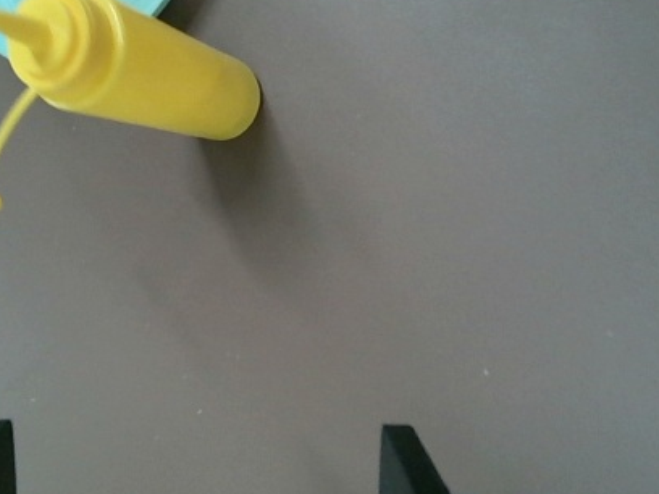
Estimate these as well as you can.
Input: After the wrist spins the camera 360 degrees about its viewing axis, where does the yellow squeeze bottle at <91, 55> appear, left or right?
Output: Left
Input: Would a small rightward step of the gripper, as seen by the wrist camera, shrink its side-to-side gap to the yellow squeeze bottle at <91, 55>?
Output: No
